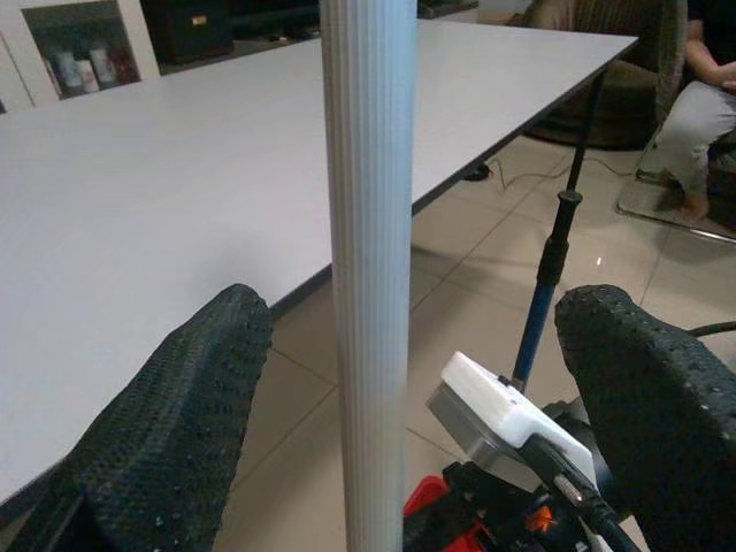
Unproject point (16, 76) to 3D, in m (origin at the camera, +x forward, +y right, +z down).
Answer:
(1.028, -0.809, -0.451)

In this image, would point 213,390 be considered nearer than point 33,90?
Yes

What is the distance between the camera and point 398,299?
0.098 m

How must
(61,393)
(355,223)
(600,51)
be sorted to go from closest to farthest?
1. (355,223)
2. (61,393)
3. (600,51)

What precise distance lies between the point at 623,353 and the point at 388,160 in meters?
0.054

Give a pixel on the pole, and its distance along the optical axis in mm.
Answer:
(368,230), 90 mm

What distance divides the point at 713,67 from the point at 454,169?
1221mm

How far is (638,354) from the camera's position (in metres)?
0.076

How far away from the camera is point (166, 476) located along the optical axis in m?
0.058

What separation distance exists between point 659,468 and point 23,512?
0.993 feet

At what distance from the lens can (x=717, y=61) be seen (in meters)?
1.339

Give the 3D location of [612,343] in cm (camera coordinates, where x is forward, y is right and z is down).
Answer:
(8.4, 4.3, 1.2)

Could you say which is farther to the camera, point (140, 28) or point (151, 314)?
point (140, 28)

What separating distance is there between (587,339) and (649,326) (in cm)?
1.5

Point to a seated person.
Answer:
(703, 127)

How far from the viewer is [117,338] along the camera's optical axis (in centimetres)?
32.7

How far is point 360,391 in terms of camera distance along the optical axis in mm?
108

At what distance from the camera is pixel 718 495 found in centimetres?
6.1

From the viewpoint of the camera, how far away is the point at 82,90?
121.2 centimetres
